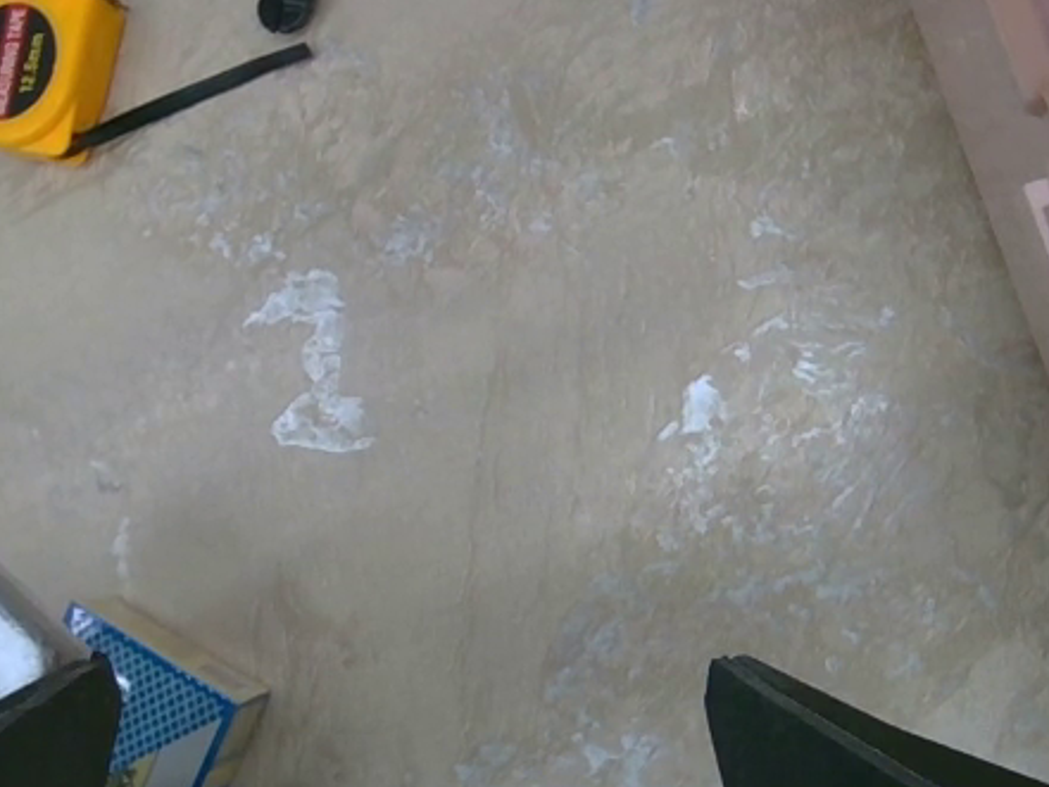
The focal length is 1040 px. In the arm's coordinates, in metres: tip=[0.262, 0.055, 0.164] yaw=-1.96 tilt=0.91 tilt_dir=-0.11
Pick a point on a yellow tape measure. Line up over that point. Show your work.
Yellow tape measure: pixel (34, 41)
Spot straight below the gripper: (597, 613)
Offset right in the picture ≈ -0.173 m
Offset up in the picture ≈ 0.185 m
Picture right, in the arm's axes = (cos(yaw), sin(yaw)) = (cos(-1.96), sin(-1.96)) = (-0.379, -0.925)
Picture up, in the arm's axes = (-sin(yaw), cos(yaw)) = (0.925, -0.379)
Move = offset right × picture right + offset up × picture up = -0.173 × (-0.379, -0.925) + 0.185 × (0.925, -0.379) = (0.237, 0.090) m
Goal = tip + move = (0.262, 0.055) + (0.237, 0.090) = (0.499, 0.145) m
Length of the move = √(0.237² + 0.090²) = 0.254 m
Lined up already (within 0.02 m)? 0.254 ≥ 0.02, so no
